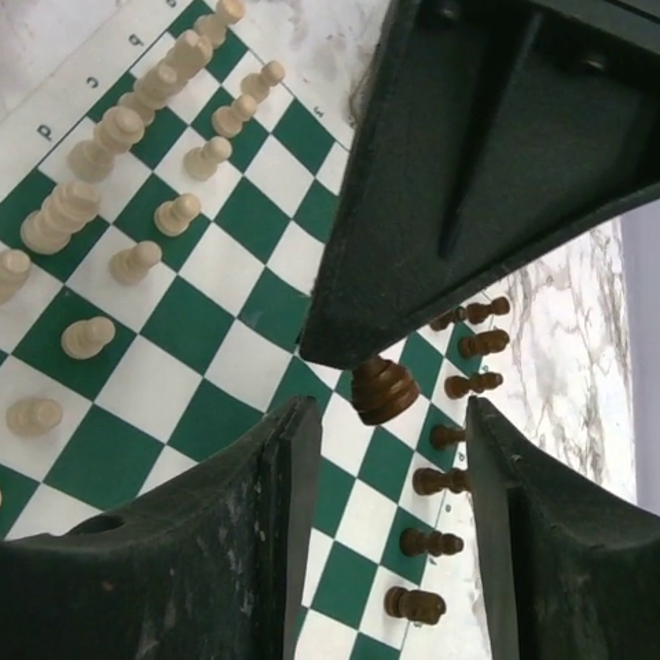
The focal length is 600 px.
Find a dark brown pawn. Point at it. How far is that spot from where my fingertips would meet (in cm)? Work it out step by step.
Where the fingertips would meet: at (390, 409), depth ≈ 14.9 cm
Dark brown pawn: at (385, 391), depth ≈ 13.6 cm
Forward = object depth − fingertip depth = 13.6 − 14.9 = -1.3 cm
Right of the fingertips ≈ -0.1 cm
Down from the fingertips ≈ -0.6 cm
Straight-line distance = √(forward² + right² + down²) = √((-1.3)² + (-0.1)² + (-0.6)²) = 1.4 cm
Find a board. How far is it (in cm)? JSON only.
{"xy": [200, 365], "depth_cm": 29.3}
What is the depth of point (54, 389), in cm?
24.5
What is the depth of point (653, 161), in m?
0.120
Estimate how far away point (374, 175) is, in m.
0.113
